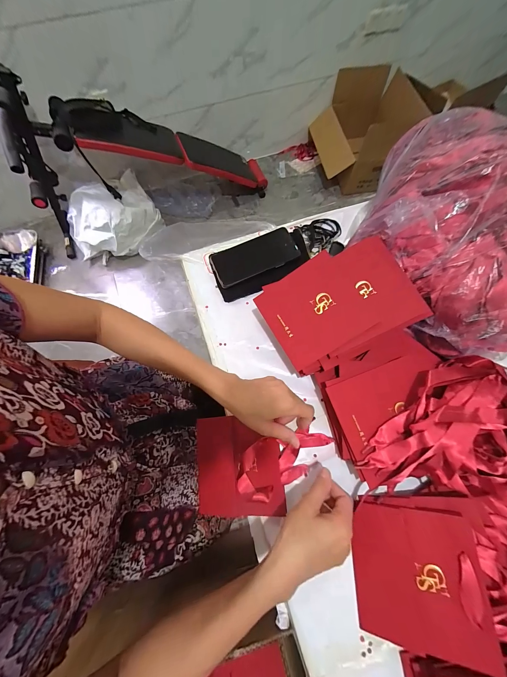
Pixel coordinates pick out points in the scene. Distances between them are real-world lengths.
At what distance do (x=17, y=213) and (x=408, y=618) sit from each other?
228.2 cm

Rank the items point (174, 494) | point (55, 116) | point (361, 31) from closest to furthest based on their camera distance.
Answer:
point (174, 494) < point (55, 116) < point (361, 31)

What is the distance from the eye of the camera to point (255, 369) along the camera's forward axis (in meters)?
0.434

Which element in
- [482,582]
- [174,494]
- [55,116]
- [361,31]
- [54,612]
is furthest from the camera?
[361,31]

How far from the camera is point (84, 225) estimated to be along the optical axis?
132.0 centimetres

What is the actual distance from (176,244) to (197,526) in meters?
0.614

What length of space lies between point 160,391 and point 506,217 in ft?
1.998

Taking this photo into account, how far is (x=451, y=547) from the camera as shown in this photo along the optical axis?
29.4cm

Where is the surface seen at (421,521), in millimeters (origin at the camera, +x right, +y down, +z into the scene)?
(218, 237, 313)

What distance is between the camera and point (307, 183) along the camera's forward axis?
1.606 metres

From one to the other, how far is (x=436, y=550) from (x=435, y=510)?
42mm

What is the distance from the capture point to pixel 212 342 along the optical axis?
1.456ft

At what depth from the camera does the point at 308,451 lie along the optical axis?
0.380m

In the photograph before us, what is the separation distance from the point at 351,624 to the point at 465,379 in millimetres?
354

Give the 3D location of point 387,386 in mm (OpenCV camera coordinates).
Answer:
(197, 70, 355)

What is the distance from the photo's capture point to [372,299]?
357 mm

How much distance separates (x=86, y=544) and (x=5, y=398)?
14.8 centimetres

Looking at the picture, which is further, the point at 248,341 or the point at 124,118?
the point at 124,118

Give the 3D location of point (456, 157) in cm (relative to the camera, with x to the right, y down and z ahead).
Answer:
(29.1, -25.9, 34.6)

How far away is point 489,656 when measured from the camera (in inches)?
10.08

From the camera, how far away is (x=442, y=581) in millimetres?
290

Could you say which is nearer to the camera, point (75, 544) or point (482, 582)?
point (75, 544)

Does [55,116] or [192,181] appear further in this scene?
[192,181]
